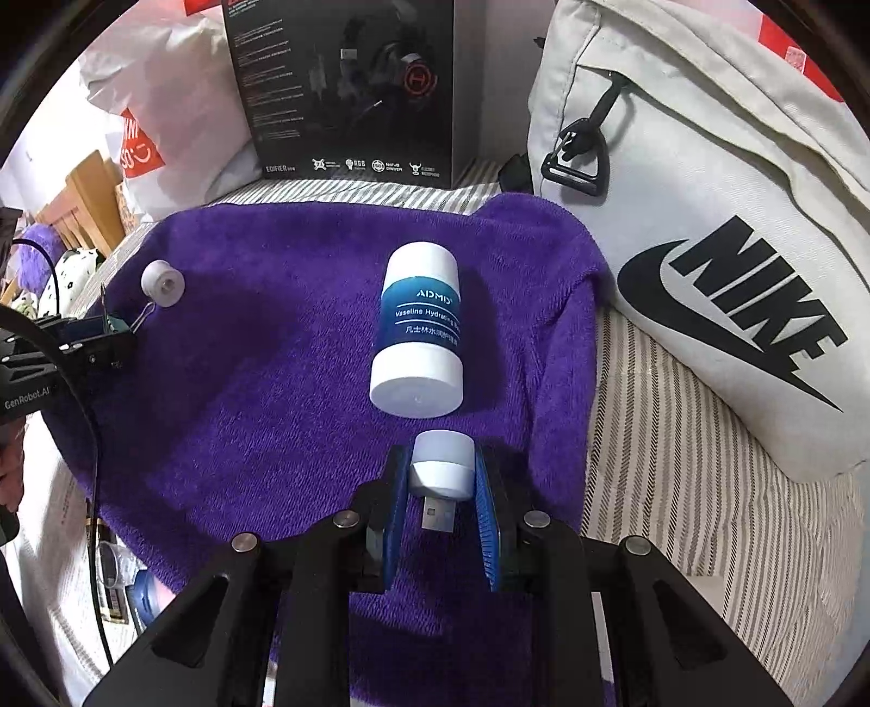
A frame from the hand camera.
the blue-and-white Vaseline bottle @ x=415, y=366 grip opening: 32 mm
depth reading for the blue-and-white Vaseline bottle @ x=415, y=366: 114 mm
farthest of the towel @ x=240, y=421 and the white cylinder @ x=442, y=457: the towel
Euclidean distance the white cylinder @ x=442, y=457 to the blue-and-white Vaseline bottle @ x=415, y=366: 32 mm
